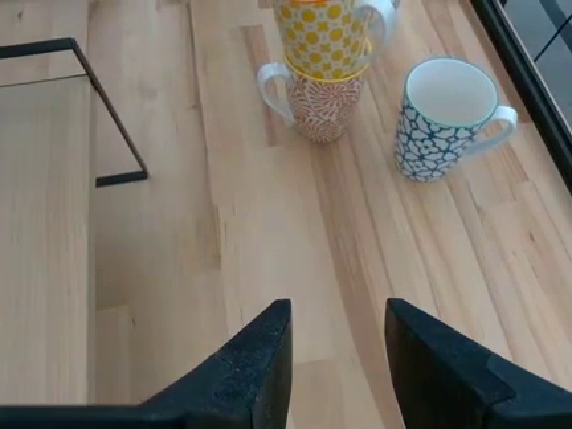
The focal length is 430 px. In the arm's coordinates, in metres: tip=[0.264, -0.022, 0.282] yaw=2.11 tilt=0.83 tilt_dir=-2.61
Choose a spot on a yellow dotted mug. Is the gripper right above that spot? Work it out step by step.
Yellow dotted mug: at (325, 25)
Where the gripper would land: (314, 421)
Offset right in the picture: about 0.008 m
Offset up in the picture: about 0.283 m
Picture right, in the arm's axes = (cos(yaw), sin(yaw)) = (cos(2.11), sin(2.11)) = (-0.513, 0.858)
Picture up, in the arm's axes = (-sin(yaw), cos(yaw)) = (-0.858, -0.513)
Move = offset right * picture right + offset up * picture up = 0.008 * (-0.513, 0.858) + 0.283 * (-0.858, -0.513) = (-0.247, -0.138) m
Target = tip + move = (0.264, -0.022) + (-0.247, -0.138) = (0.017, -0.160) m
Distance to move = sqrt((-0.247)^2 + (-0.138)^2) = 0.283 m
Lined up (within 0.02 m)? 0.283 >= 0.02, so no
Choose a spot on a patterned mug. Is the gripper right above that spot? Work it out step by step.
Patterned mug: at (452, 106)
Where the gripper would land: (314, 421)
Offset right in the picture: about 0.133 m
Offset up in the picture: about 0.271 m
Picture right, in the arm's axes = (cos(yaw), sin(yaw)) = (cos(2.11), sin(2.11)) = (-0.513, 0.858)
Picture up, in the arm's axes = (-sin(yaw), cos(yaw)) = (-0.858, -0.513)
Move = offset right * picture right + offset up * picture up = 0.133 * (-0.513, 0.858) + 0.271 * (-0.858, -0.513) = (-0.301, -0.025) m
Target = tip + move = (0.264, -0.022) + (-0.301, -0.025) = (-0.037, -0.047) m
Distance to move = sqrt((-0.301)^2 + (-0.025)^2) = 0.302 m
Lined up (within 0.02 m)? 0.302 >= 0.02, so no
